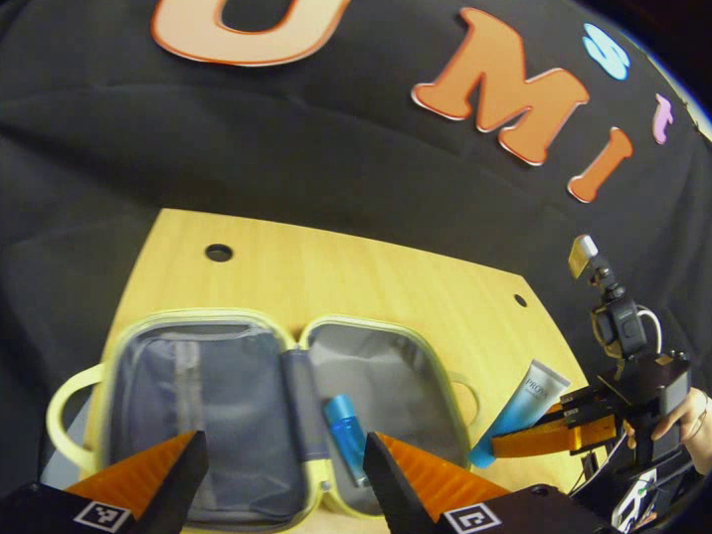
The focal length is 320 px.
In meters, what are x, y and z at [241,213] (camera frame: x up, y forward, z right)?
(0.135, 0.637, -0.238)

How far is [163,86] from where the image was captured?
371 mm

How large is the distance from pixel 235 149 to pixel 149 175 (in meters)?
0.181

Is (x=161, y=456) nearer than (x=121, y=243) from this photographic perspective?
Yes

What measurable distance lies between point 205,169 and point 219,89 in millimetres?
185

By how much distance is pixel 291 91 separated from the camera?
0.445 m

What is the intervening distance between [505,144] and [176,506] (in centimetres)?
75.6

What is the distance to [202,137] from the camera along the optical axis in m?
0.474

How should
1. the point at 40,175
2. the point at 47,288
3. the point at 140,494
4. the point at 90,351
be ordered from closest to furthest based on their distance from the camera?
the point at 140,494
the point at 40,175
the point at 47,288
the point at 90,351

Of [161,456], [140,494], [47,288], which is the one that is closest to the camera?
[140,494]

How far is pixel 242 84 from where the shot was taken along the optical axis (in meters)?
0.412

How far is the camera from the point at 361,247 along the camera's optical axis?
30.05 inches

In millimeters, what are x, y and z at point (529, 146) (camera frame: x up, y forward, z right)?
(309, 588, 399)

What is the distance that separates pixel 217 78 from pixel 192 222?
355 mm

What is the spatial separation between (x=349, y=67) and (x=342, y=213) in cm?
35.7

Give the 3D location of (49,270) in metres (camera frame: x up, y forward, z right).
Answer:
(0.018, 0.467, -0.676)

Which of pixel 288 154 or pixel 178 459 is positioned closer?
pixel 178 459

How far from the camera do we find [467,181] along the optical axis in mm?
663

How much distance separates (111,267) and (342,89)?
2.141ft

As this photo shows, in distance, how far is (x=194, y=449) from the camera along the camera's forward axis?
105mm

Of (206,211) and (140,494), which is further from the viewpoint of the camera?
(206,211)

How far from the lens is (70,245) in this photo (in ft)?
1.586

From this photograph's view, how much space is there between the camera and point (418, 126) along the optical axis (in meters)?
0.541
